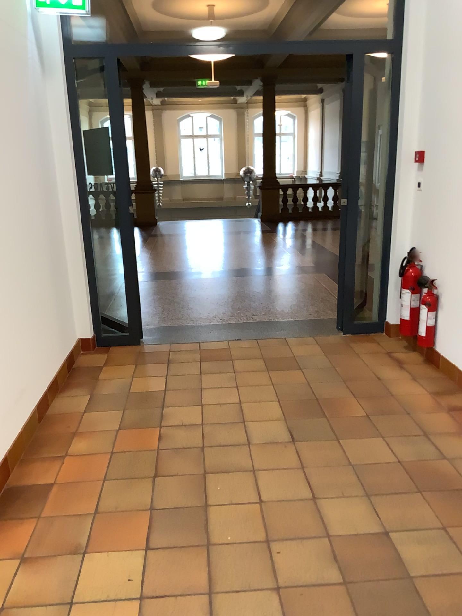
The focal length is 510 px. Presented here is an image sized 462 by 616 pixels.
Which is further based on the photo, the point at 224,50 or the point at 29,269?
the point at 224,50

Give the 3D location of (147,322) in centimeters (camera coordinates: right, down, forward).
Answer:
(-80, 20, 490)

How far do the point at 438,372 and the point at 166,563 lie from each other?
8.05 feet

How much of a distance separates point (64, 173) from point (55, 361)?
145 cm

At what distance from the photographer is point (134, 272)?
4289mm

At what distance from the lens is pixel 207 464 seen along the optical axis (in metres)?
2.67

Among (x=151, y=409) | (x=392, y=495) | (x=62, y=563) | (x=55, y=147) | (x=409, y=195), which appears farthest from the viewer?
(x=409, y=195)

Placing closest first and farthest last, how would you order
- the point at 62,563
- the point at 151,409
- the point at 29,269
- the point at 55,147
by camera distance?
1. the point at 62,563
2. the point at 29,269
3. the point at 151,409
4. the point at 55,147

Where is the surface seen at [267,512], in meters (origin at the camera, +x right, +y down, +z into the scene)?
(0.17, 0.95, 2.29)

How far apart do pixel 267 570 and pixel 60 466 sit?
1246 millimetres

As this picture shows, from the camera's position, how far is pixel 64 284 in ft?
12.9

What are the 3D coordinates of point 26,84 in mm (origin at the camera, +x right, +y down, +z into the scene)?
(-1321, -1408, 3316)

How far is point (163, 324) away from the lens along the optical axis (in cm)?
485

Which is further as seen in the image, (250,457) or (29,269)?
(29,269)

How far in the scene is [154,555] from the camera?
2.05m

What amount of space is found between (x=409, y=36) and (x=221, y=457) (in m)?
3.35

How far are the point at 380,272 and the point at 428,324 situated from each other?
2.60 ft

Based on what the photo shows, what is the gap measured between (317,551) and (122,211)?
310 centimetres

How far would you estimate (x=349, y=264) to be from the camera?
4.38 m

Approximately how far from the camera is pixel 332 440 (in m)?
2.87

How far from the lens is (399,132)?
13.4ft

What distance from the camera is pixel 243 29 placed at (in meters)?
3.93

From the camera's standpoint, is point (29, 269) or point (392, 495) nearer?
point (392, 495)
